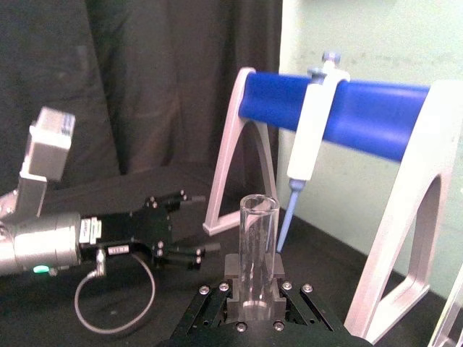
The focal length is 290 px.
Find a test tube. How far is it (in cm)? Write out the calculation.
Location: (259, 309)
Opposite edges: (239, 257), (273, 258)
Size in the image = √((273 - 239)² + (258 - 257)²) = 34 px
Physical size ≈ 1.7 cm
Distance = focal length × physical size / size in the image = 290 × 1.7 / 34 = 14.5 cm
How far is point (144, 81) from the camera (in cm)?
68.1
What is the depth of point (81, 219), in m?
0.31
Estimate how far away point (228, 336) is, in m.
0.09
